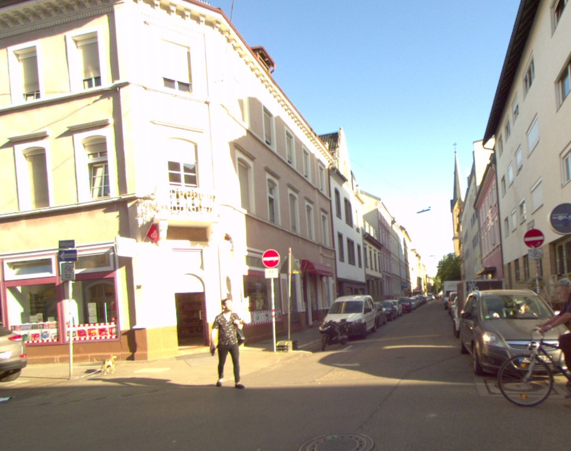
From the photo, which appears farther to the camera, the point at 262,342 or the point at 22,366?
the point at 262,342

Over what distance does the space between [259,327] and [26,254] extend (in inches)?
307

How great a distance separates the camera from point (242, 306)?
45.6ft

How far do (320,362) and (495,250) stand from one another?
955 inches

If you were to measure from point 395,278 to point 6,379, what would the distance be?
49.8 meters

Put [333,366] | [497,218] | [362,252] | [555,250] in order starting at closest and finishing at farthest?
1. [333,366]
2. [555,250]
3. [497,218]
4. [362,252]

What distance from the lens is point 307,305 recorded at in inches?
805

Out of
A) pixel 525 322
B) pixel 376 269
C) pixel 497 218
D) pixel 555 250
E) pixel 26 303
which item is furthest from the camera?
pixel 376 269

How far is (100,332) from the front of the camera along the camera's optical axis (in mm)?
12975

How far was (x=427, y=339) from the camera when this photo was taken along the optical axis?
37.7ft

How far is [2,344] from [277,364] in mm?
6412

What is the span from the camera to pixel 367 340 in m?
14.2

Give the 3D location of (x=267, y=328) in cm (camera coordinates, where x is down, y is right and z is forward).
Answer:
(428, -68, 1541)

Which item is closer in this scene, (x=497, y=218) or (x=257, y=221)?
(x=257, y=221)

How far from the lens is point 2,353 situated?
10186 mm

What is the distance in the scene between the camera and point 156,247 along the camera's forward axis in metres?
13.2

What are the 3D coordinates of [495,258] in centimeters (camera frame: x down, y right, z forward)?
(236, 1740, 2720)

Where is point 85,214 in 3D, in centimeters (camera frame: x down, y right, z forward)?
(-17, -609, 1383)

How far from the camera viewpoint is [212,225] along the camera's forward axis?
498 inches

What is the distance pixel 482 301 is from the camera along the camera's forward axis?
6609mm

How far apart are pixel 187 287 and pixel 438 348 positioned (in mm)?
8483

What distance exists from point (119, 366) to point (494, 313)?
1099 centimetres

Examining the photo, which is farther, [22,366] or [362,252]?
[362,252]
